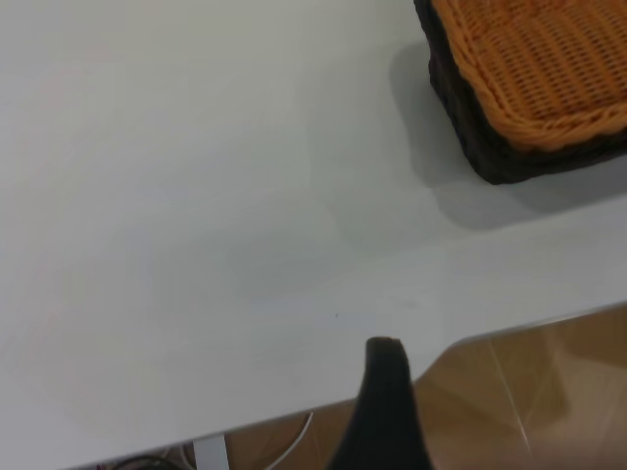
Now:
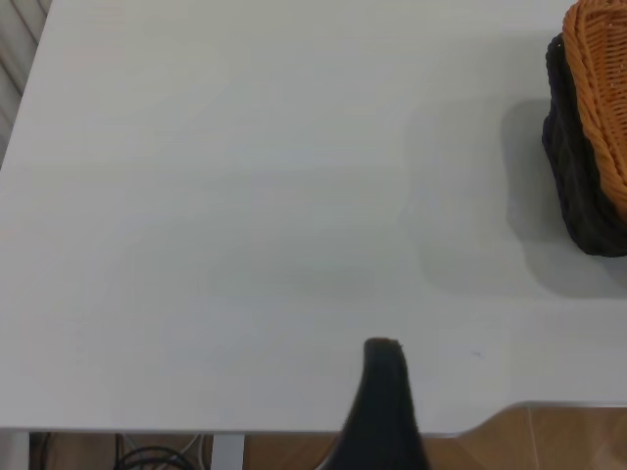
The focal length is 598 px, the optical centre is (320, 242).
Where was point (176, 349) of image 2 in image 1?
[118, 371]
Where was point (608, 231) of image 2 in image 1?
[503, 162]
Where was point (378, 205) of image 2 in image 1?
[287, 181]
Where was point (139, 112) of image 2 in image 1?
[21, 138]
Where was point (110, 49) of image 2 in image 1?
out of view
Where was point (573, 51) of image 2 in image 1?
out of view
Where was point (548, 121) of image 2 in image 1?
[431, 64]
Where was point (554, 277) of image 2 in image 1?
[466, 213]
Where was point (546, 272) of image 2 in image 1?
[458, 211]
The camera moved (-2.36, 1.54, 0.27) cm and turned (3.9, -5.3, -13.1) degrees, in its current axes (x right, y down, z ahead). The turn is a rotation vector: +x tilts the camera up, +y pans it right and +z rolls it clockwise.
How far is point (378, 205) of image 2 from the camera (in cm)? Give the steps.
Match in image 1: (287, 181)
Lens distortion: small
Corrected for the turn = (287, 181) rotated by (-3.9, 5.3, 13.1) degrees = (352, 222)
Parallax in x = 352 − 378 = -26 px
Pixels from centre = 352 − 320 = 32 px
Depth = (focal length × move right − pixels from centre × move ahead) / parallax = (598 × (-2.36) − 32 × 0.27) / (-26) = (-1411.28 − 8.64) / (-26) = -1419.92 / (-26) = 54.6 cm
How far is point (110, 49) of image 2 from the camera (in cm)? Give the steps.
Match in image 1: out of view, so can't triangulate
Estimated depth ≈ 62.6 cm
